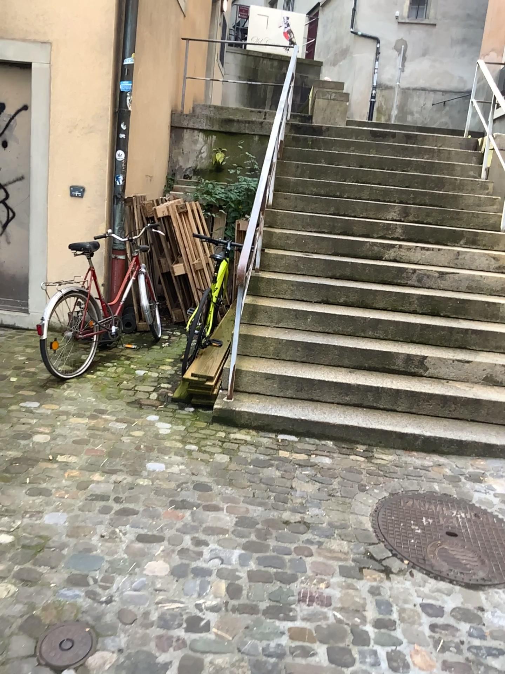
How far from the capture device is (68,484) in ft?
8.84

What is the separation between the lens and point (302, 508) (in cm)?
273

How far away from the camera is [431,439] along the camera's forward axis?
353 cm

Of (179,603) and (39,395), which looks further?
(39,395)

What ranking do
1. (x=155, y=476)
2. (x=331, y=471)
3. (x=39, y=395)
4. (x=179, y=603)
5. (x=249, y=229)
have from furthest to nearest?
(x=249, y=229) > (x=39, y=395) > (x=331, y=471) > (x=155, y=476) > (x=179, y=603)

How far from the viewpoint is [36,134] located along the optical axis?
15.2 ft

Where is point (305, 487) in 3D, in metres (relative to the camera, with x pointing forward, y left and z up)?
(2.93, -0.28, -0.82)

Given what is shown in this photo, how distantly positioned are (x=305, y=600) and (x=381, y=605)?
0.96ft

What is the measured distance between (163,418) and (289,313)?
4.62 feet

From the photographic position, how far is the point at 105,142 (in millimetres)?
4586

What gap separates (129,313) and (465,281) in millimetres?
2865

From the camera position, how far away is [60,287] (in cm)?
483

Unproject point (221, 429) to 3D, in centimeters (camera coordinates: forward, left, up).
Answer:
(346, 19, -62)

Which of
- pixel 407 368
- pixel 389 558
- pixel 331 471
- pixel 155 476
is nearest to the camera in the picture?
pixel 389 558

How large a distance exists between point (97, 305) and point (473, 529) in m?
3.05

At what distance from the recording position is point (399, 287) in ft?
15.5

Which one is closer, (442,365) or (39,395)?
(39,395)

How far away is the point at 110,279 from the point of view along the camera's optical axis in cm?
476

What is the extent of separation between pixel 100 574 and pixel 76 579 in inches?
3.4

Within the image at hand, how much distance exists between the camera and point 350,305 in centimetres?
454

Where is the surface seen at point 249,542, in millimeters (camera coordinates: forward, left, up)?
(2424, 7, -921)

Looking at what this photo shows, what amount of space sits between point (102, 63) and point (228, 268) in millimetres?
1918

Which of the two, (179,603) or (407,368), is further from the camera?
(407,368)
